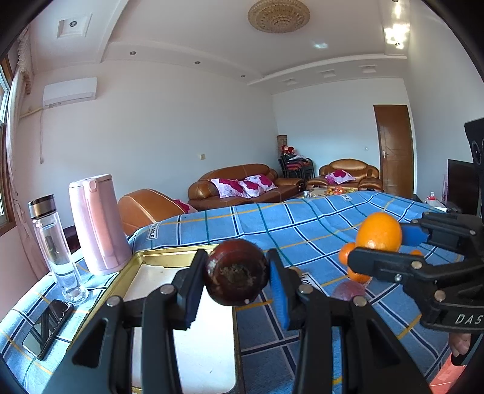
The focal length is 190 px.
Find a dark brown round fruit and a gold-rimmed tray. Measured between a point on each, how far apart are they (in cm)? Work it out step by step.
Dark brown round fruit: pixel (235, 272), depth ~ 9.6 cm
Gold-rimmed tray: pixel (157, 257), depth ~ 35.5 cm
Difference in the image plane ~ 18.0 cm
Depth difference = 35.5 - 9.6 = 25.9 cm
Total distance = sqrt(difference in the image plane**2 + depth difference**2) = sqrt(18.0**2 + 25.9**2) = 31.5 cm
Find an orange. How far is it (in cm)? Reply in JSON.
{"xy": [378, 232], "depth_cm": 9.3}
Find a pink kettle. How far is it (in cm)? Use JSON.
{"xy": [97, 224], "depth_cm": 28.7}
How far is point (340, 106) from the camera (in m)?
3.332
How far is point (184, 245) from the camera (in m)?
0.455
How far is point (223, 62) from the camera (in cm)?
257.4
